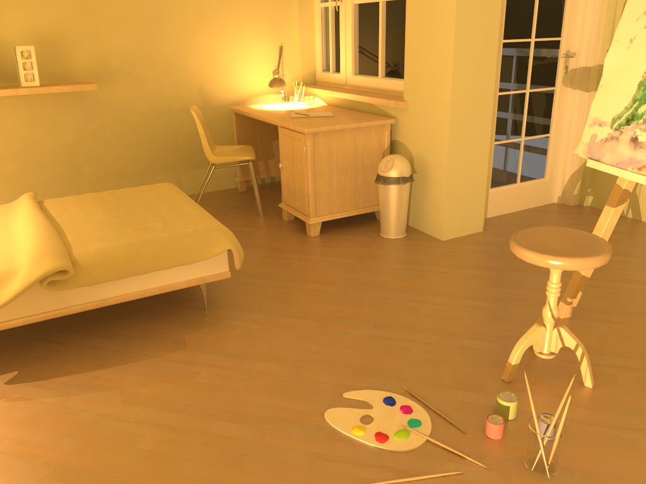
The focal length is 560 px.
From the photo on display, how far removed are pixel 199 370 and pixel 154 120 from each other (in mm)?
2761

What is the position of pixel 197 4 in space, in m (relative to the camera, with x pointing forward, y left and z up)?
(4.34, 0.98, 1.85)

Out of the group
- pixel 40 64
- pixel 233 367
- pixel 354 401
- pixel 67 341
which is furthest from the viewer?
pixel 40 64

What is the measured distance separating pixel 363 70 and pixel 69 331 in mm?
2844

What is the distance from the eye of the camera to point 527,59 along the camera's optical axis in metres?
3.76

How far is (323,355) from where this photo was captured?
7.77ft

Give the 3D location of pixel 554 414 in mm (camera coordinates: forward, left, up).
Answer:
(1972, -815, -608)

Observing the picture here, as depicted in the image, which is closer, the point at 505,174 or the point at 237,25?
the point at 505,174

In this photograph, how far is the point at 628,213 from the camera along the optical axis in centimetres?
395

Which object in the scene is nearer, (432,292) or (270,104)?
(432,292)

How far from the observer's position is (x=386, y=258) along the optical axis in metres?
3.34

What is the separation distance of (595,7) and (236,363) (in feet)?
11.0

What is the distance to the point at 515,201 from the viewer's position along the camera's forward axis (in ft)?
13.4

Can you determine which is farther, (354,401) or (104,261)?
(104,261)

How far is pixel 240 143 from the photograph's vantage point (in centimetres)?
468

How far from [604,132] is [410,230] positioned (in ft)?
5.27

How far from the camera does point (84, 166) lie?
169 inches

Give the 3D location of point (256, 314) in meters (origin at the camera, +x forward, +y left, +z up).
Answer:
(2.73, 0.32, -0.35)

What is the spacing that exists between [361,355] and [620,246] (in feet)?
6.67

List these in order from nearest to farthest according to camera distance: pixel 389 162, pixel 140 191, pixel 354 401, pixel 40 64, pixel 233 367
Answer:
1. pixel 354 401
2. pixel 233 367
3. pixel 140 191
4. pixel 389 162
5. pixel 40 64

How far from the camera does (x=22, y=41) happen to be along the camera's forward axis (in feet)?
12.7

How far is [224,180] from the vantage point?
4.88m

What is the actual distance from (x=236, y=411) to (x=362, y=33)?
315 centimetres
